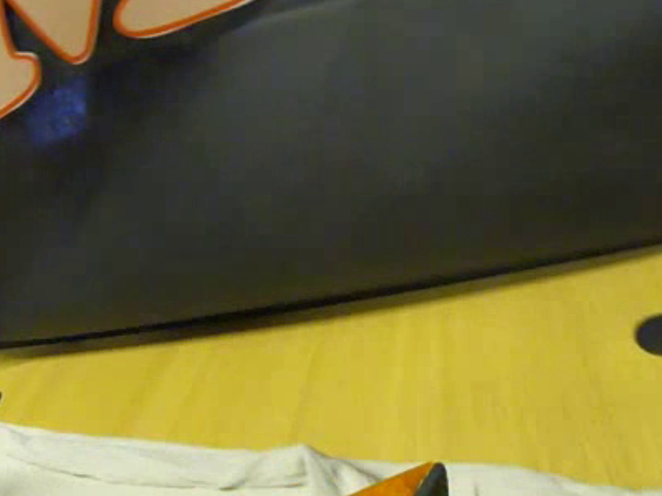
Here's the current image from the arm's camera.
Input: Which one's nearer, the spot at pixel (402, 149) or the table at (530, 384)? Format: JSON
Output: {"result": "table at (530, 384)"}
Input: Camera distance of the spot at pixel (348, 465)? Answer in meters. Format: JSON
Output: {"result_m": 0.353}
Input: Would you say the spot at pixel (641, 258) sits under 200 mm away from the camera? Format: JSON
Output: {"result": false}
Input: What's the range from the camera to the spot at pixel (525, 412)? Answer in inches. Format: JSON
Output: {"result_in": 13.3}
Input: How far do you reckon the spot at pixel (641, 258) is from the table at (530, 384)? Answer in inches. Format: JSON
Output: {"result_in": 7.9}
